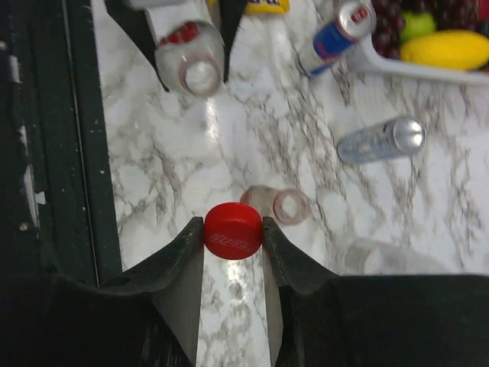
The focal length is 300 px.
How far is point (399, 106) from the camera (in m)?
0.524
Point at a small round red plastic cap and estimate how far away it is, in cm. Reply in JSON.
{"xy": [233, 225], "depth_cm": 13.9}
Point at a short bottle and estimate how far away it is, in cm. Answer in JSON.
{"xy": [287, 206], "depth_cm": 32.5}
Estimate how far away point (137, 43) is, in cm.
25.4
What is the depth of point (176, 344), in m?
0.080
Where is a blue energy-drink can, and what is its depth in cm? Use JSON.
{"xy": [354, 23], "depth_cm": 35.9}
